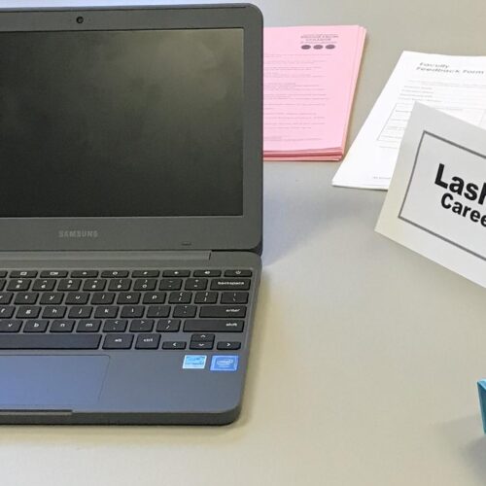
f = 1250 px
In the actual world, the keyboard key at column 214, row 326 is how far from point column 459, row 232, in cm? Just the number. 20.9
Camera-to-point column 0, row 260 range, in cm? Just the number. 96.7
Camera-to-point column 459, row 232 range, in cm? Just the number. 95.4
